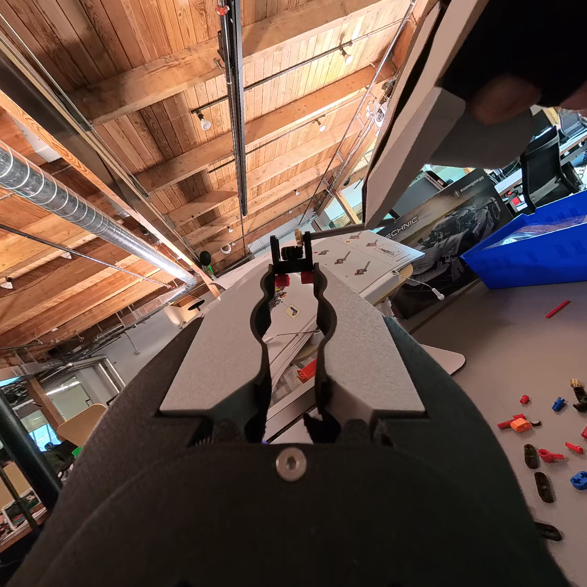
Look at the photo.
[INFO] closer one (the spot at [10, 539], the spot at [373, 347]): The spot at [373, 347]
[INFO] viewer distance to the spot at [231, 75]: 2289 millimetres
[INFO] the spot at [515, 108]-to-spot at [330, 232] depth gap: 57 millimetres
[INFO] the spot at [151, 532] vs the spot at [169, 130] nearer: The spot at [151, 532]
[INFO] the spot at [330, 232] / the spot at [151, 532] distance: 142 millimetres
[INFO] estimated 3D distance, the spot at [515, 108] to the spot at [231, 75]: 3017 millimetres
